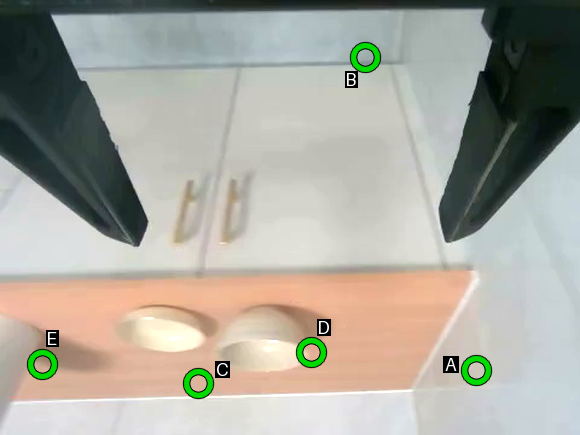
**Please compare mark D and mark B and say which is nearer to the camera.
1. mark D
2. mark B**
1. mark D

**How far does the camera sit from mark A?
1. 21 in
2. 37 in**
1. 21 in

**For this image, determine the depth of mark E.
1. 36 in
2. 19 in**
1. 36 in

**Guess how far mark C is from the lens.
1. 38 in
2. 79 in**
1. 38 in

